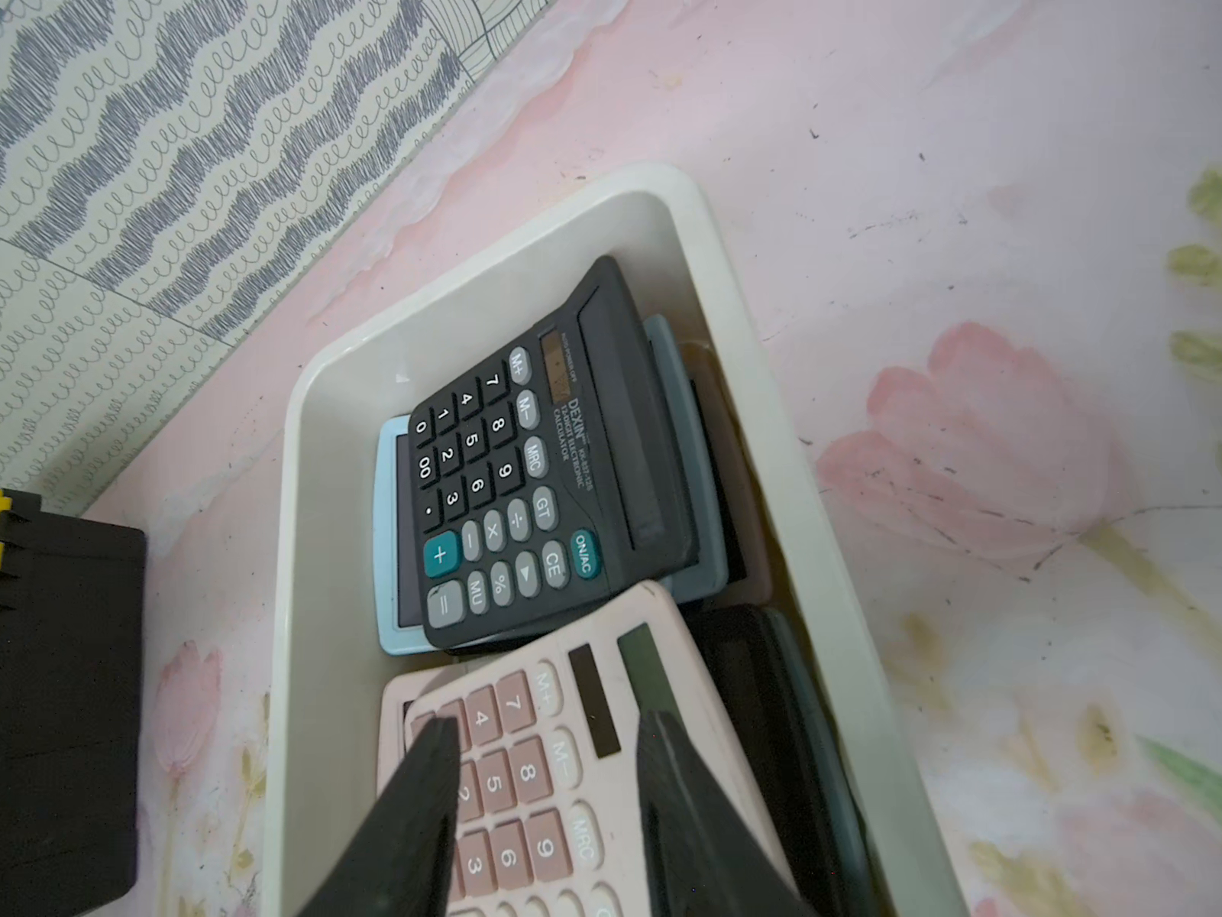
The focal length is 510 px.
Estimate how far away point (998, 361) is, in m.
0.239
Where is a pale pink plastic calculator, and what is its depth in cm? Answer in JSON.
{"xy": [531, 785], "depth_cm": 18.5}
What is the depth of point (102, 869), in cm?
43.0
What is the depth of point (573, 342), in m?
0.218
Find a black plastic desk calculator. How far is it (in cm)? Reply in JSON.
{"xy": [535, 468], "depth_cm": 21.4}
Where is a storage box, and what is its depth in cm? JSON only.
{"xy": [325, 636], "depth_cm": 22.9}
